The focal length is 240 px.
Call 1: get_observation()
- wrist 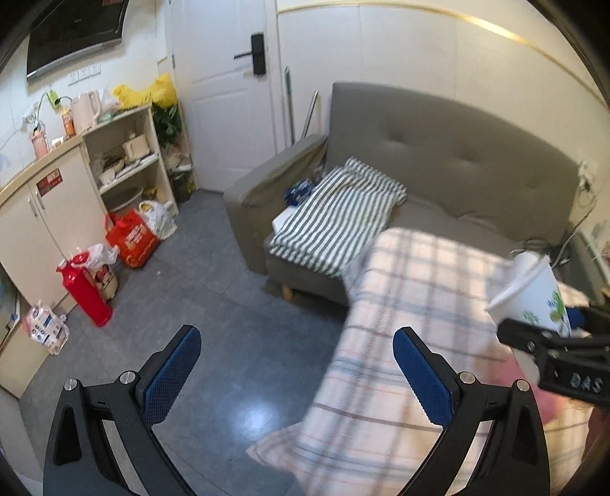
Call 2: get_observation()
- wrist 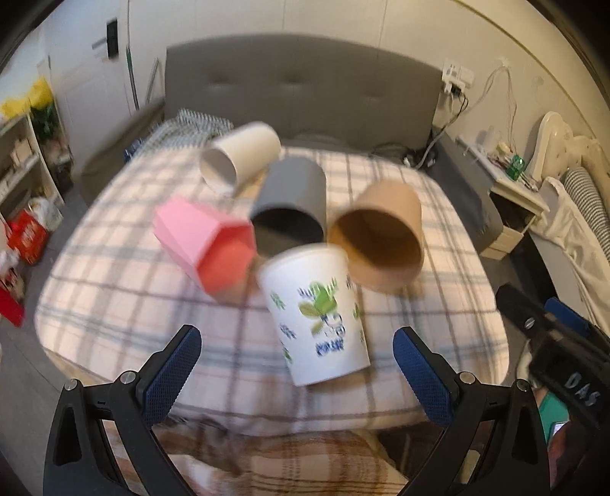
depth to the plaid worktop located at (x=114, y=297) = 18.3 cm.
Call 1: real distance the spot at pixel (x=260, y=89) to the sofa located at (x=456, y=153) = 98.5 cm.
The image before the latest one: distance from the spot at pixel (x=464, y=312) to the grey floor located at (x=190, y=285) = 102.2 cm.
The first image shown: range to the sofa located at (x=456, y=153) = 65.0 cm.
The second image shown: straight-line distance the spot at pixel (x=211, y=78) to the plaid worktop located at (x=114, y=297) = 93.4 cm.
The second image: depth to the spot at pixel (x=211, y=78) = 68.2 cm.
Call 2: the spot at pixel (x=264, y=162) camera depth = 28.7 cm.
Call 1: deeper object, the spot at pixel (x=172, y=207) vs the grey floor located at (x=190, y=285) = The spot at pixel (x=172, y=207).
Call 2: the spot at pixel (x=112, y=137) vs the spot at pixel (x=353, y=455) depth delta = 46.0 cm.
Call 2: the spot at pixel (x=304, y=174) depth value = 21.6 cm.
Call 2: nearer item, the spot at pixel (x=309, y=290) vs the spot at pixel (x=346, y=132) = The spot at pixel (x=309, y=290).
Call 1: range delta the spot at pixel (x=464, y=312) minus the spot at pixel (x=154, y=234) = -94.4 cm.
